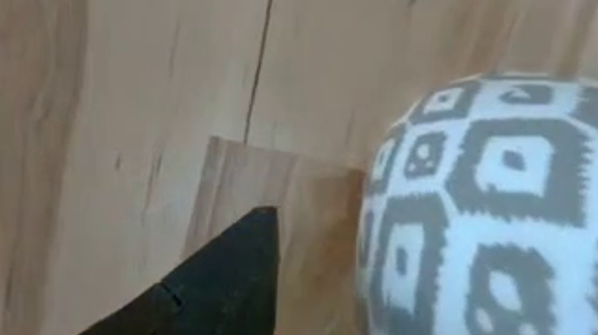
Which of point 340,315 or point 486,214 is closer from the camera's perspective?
point 486,214

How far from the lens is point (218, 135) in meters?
0.15

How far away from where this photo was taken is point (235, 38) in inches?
5.49

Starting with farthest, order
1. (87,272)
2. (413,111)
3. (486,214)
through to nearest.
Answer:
1. (87,272)
2. (413,111)
3. (486,214)

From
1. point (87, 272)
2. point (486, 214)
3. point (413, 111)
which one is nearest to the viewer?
point (486, 214)

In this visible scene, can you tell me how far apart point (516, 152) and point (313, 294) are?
0.298 ft

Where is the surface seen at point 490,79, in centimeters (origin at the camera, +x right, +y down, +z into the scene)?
(4.4, -2.0, 13.7)

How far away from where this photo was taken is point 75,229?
157 mm

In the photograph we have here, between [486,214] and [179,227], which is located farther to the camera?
[179,227]

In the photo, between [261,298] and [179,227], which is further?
[179,227]

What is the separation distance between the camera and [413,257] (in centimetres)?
8.7

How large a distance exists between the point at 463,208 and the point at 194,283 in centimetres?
3.8

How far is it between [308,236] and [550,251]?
96 millimetres

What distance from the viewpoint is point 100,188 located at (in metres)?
0.15

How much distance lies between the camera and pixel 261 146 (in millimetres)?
150

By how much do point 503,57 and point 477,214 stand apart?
0.07m

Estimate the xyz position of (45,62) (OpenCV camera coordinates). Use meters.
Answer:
(-0.058, -0.024, 0.140)

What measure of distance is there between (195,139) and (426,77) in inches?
2.27

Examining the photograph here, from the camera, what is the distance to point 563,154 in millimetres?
83

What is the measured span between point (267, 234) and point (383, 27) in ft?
0.22

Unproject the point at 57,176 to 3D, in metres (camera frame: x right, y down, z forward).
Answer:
(-0.060, 0.002, 0.151)

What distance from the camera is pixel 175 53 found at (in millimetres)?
140

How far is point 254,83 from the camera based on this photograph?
144 millimetres
